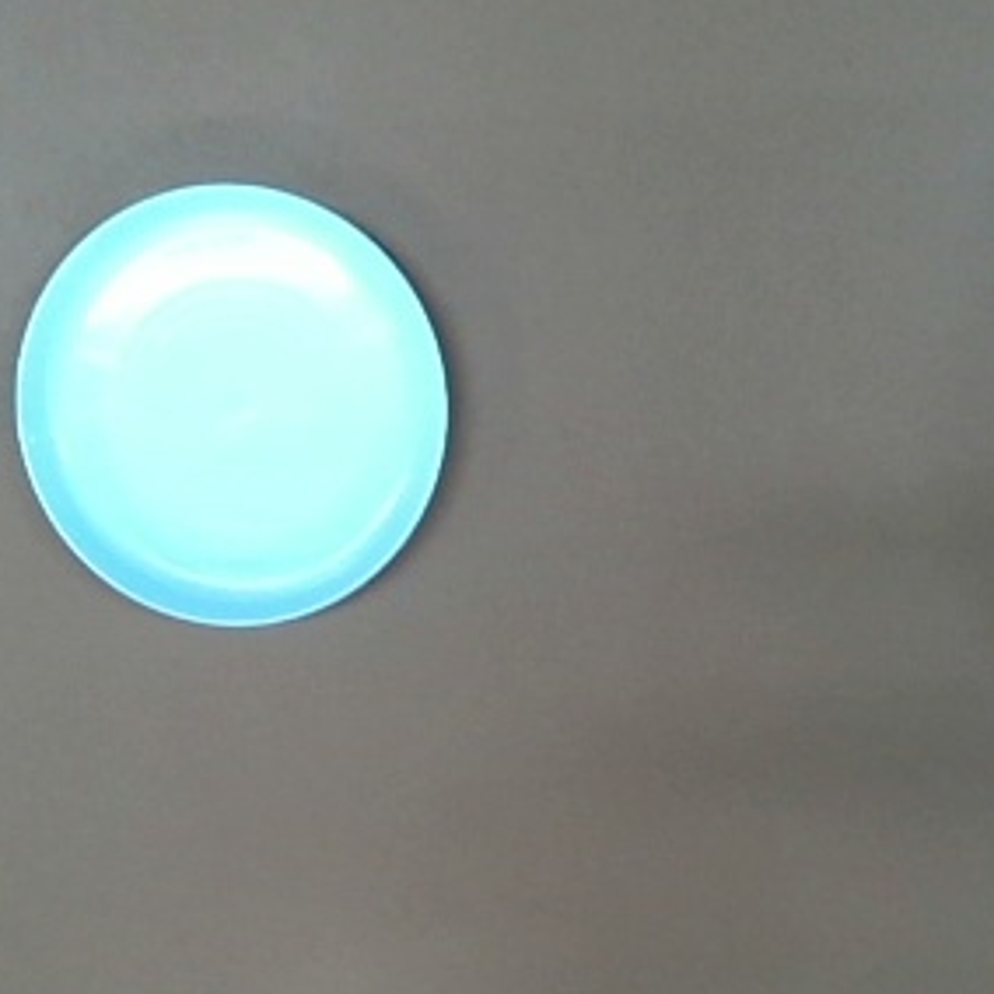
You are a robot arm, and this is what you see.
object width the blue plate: 183 mm
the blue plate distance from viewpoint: 581 mm
